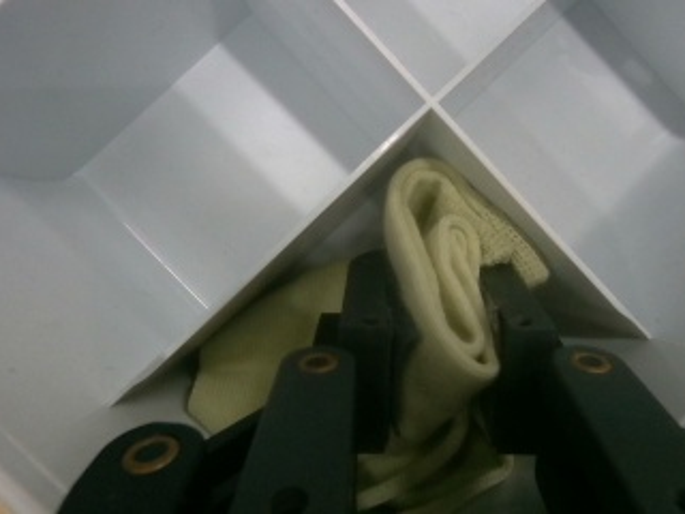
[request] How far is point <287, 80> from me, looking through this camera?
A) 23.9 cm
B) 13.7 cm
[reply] B
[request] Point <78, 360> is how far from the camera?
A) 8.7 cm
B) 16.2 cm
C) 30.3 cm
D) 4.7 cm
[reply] A
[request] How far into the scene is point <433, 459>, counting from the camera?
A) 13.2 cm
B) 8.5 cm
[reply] B
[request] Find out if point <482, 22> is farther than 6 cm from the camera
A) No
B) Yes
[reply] B
